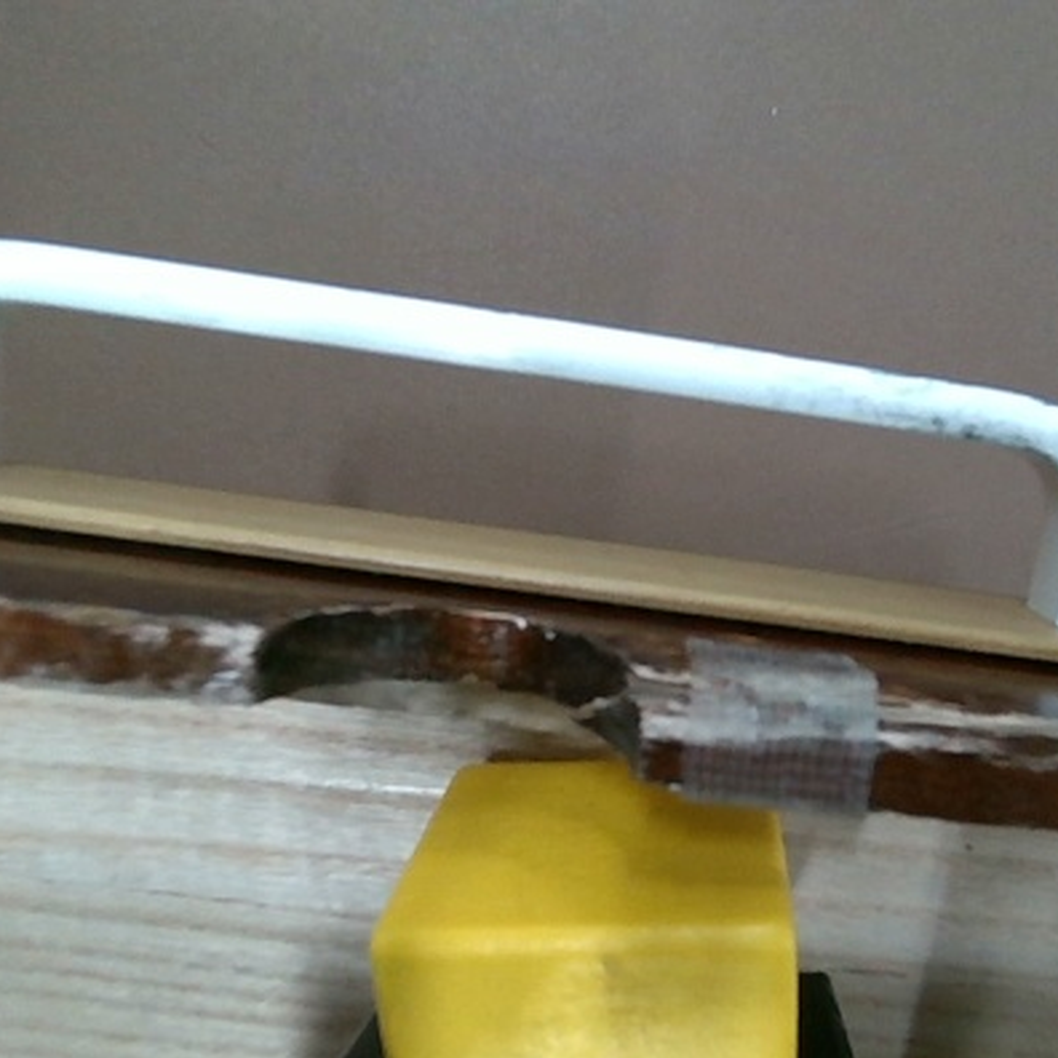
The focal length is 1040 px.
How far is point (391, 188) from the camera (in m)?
0.259
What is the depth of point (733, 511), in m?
0.289
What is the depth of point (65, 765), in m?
0.172
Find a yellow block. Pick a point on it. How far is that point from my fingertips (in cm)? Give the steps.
Where the fingertips would meet: at (609, 1022), depth ≈ 16.4 cm
Yellow block: at (583, 936), depth ≈ 11.5 cm
Forward = object depth − fingertip depth = 11.5 − 16.4 = -4.9 cm
Right of the fingertips ≈ 0.0 cm
Down from the fingertips ≈ -2.7 cm
Straight-line distance = √(forward² + right² + down²) = √((-4.9)² + 0.0² + (-2.7)²) = 5.6 cm
